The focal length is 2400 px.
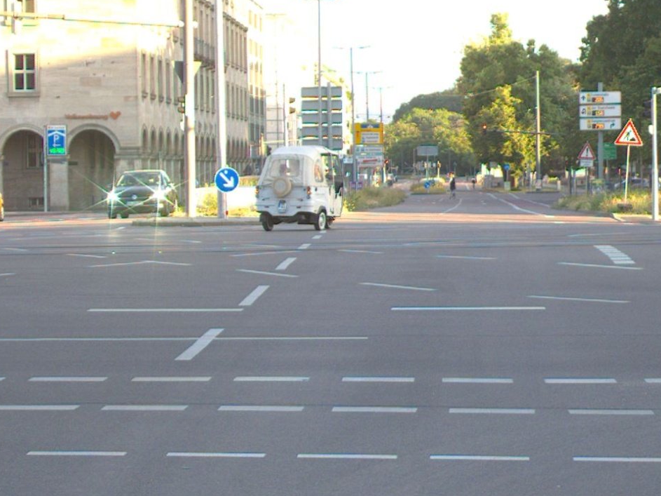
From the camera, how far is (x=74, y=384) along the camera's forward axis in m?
16.4

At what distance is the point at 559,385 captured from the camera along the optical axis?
635 inches

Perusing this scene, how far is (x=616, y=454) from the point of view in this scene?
1259 cm

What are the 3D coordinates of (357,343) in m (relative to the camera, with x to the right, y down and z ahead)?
(0.22, 0.76, 19.25)

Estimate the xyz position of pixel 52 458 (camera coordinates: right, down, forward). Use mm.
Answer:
(-1419, 1067, 12369)

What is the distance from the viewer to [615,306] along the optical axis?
2296cm

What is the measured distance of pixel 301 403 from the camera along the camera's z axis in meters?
15.1

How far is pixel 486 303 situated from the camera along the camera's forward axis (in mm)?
23603

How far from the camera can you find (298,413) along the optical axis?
14554 mm

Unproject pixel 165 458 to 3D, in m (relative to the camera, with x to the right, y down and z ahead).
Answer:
(-0.84, 1.07, 12.34)

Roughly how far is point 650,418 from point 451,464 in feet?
8.26

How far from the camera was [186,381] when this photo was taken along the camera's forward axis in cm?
1638

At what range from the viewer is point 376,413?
14.5 m
